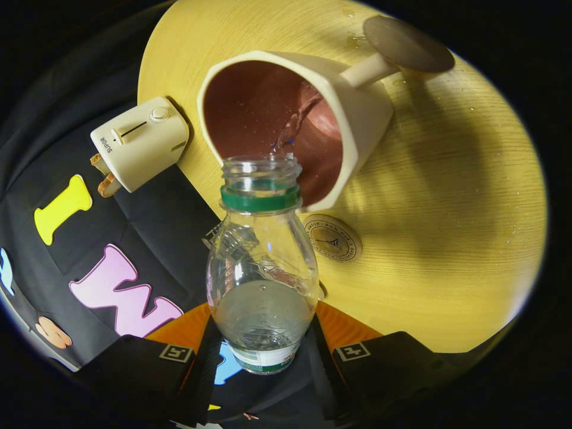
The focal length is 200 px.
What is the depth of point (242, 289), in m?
0.077
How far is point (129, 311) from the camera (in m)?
0.468
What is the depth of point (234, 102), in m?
0.082
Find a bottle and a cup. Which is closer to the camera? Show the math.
Bottle: at (261, 279), depth: about 7.6 cm
Cup: at (297, 124), depth: about 13.6 cm
Depths: 7.6 < 13.6
Closer to the camera: bottle
